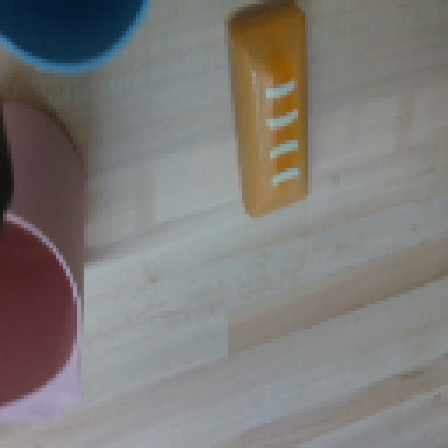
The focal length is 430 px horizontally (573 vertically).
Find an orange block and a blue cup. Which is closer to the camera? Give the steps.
Orange block: at (267, 43), depth ≈ 27.1 cm
Blue cup: at (57, 36), depth ≈ 19.8 cm
Depths: 19.8 < 27.1
Closer: blue cup
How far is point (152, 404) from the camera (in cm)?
37.3
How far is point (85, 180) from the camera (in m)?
0.289
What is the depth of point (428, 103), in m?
0.348
